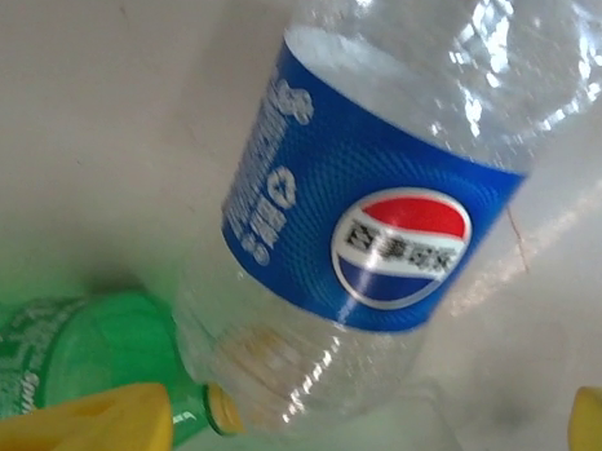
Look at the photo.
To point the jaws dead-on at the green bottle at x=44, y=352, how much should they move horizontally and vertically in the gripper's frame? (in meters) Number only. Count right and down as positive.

[-0.096, 0.026]

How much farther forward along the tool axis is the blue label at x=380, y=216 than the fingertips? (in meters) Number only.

0.013

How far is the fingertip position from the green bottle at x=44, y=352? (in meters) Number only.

0.109

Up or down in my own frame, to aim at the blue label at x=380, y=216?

up

